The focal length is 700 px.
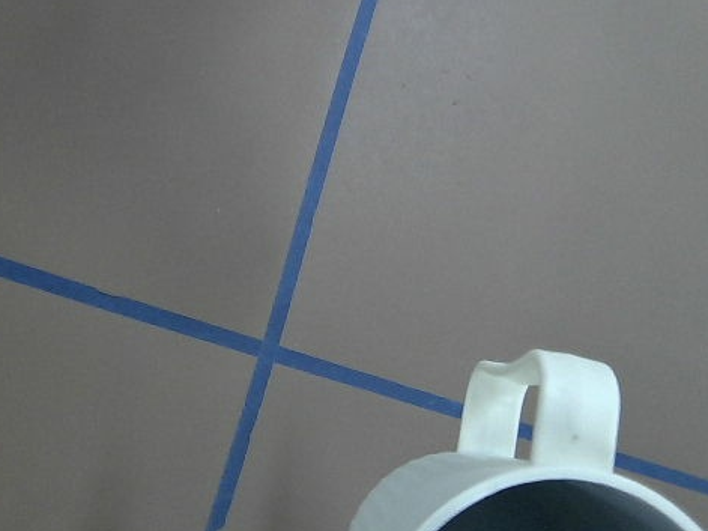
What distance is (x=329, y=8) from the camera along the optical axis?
0.429 metres

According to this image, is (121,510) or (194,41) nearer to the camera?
(121,510)

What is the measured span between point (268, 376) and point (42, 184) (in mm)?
161

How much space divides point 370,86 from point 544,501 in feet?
0.956

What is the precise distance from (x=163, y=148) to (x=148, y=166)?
0.044 feet

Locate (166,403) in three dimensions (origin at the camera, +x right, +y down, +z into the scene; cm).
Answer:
(-10.2, 7.5, 37.4)

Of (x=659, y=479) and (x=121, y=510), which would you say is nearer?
(x=121, y=510)

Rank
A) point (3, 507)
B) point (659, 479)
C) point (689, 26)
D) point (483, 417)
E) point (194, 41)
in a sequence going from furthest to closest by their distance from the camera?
1. point (689, 26)
2. point (659, 479)
3. point (194, 41)
4. point (3, 507)
5. point (483, 417)

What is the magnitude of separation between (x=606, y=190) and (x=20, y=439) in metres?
0.398

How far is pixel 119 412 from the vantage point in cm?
36.5

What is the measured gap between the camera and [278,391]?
0.397m

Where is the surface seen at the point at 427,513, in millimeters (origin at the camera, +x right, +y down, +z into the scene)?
(17, 58, 163)

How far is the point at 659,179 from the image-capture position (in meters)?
0.507

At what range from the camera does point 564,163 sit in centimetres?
48.0

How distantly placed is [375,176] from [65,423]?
0.225m

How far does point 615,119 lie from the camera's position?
498mm

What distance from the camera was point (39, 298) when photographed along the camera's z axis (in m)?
0.356

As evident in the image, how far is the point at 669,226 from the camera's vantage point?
0.507 meters

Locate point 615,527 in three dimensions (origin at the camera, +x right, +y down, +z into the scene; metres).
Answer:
(0.072, 0.072, 0.196)

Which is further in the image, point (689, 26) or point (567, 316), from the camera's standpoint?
point (689, 26)

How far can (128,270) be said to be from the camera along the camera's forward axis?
0.374 metres

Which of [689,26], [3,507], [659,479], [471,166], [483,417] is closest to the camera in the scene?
[483,417]

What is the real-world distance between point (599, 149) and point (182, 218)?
0.946 ft
